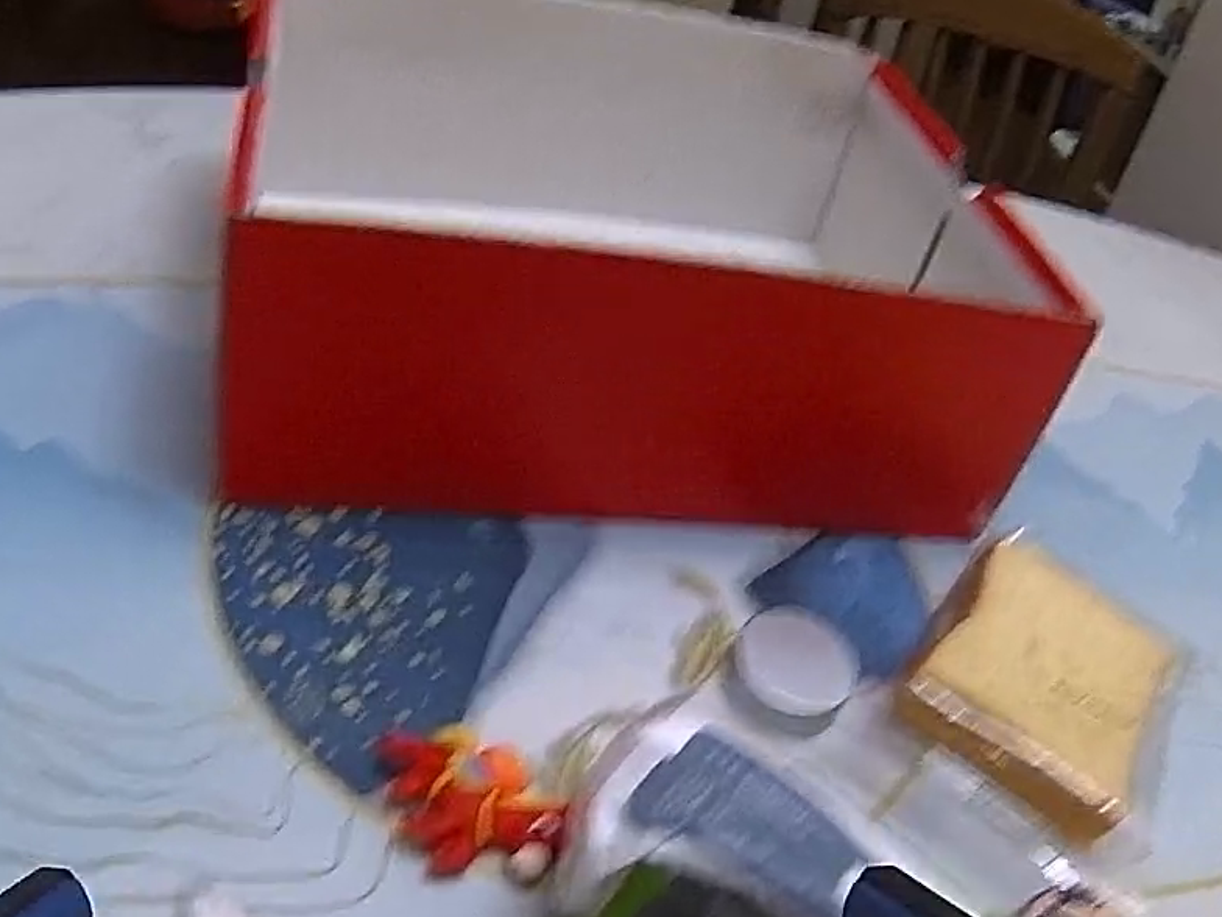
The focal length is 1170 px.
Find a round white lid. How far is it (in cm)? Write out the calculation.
Pixel: (791, 662)
Opposite edges: (741, 629), (840, 707)
Apparent size = sqrt((840 - 741)^2 + (707 - 629)^2) = 126 px
Physical size: about 3.8 cm
Depth = focal length * physical size / apparent size = 1170 * 3.8 / 126 = 35.3 cm
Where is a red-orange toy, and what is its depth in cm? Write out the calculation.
Pixel: (476, 802)
Opposite edges: (474, 735), (474, 864)
Apparent size = 864 - 735 = 129 px
Physical size: about 3.4 cm
Depth = focal length * physical size / apparent size = 1170 * 3.4 / 129 = 30.8 cm
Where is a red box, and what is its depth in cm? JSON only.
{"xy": [639, 342], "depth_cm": 32.6}
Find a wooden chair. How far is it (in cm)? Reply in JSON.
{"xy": [982, 30], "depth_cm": 105.8}
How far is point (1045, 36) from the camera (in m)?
1.06
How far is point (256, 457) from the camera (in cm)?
34.9
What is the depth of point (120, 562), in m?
0.34
